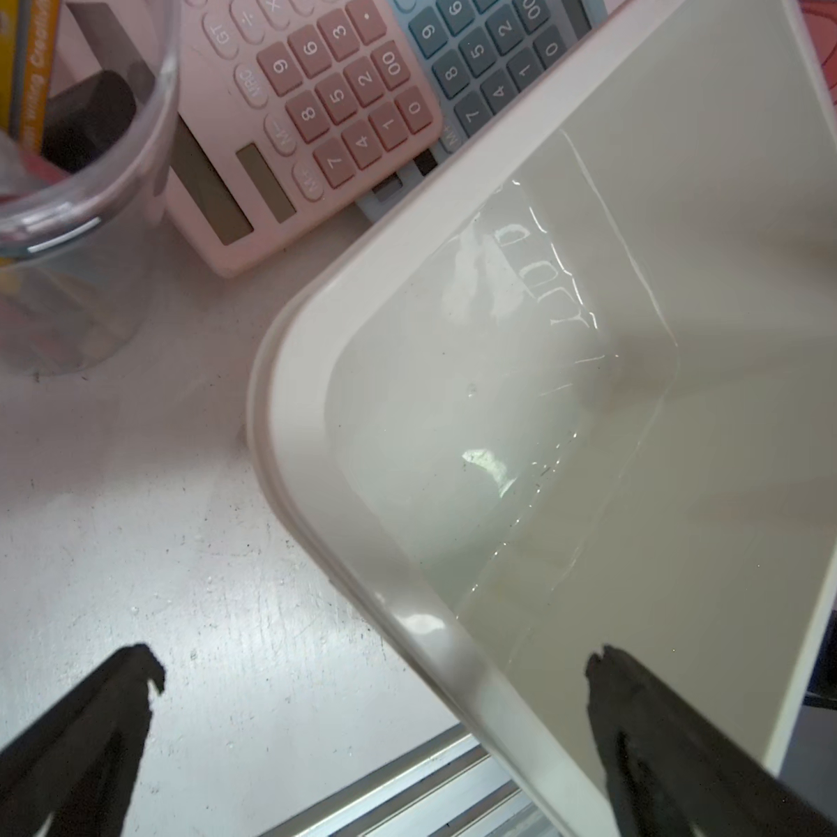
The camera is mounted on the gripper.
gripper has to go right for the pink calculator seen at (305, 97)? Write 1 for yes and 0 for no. 0
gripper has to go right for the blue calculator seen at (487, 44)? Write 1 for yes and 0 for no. 1
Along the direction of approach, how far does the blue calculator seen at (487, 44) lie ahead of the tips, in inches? 9.5 in.
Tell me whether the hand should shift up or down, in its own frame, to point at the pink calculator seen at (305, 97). Up.
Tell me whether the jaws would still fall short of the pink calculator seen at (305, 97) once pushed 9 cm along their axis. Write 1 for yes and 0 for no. 1
